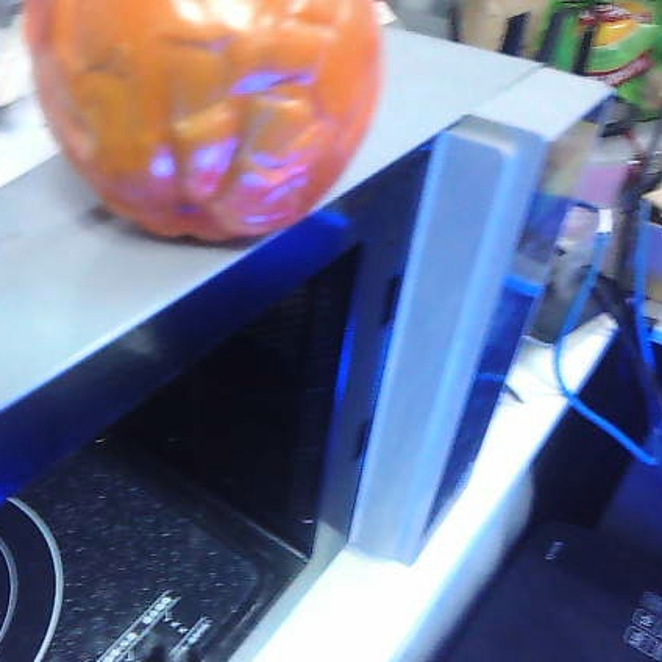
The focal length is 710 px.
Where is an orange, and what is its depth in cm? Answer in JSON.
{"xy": [203, 106], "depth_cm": 12.9}
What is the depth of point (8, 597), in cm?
33.8
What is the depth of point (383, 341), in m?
0.298
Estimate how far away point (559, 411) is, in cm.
52.7
